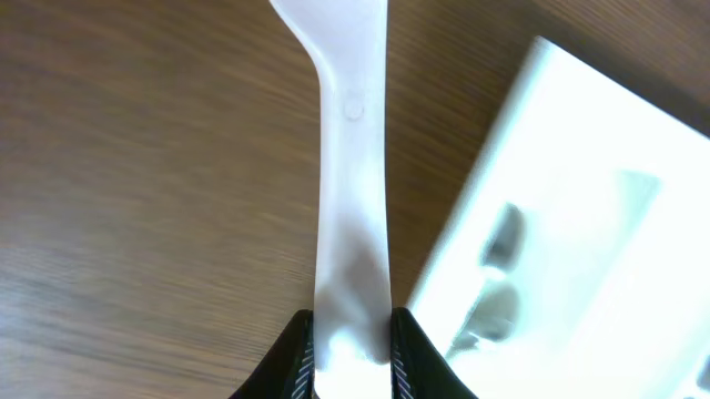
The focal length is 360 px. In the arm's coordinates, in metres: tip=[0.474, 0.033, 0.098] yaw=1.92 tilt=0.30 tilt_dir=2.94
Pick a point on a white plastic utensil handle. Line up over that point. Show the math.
White plastic utensil handle: pixel (358, 344)
Going straight down, the gripper lands at: (353, 327)
Error right in the image ≈ 0.001 m
Error up in the image ≈ -0.003 m
Image right, in the arm's axes = (cos(yaw), sin(yaw)) = (cos(1.92), sin(1.92)) = (-0.342, 0.940)
Image up, in the arm's axes = (-sin(yaw), cos(yaw)) = (-0.940, -0.342)
Move = error right × image right + error up × image up = 0.001 × (-0.342, 0.940) + (-0.003) × (-0.940, -0.342) = (0.002, 0.002) m
Goal = tip + move = (0.474, 0.033) + (0.002, 0.002) = (0.476, 0.035) m
Distance to move = √(0.002² + 0.002²) = 0.003 m
Lined up already (within 0.02 m)? 0.003 < 0.02, so yes
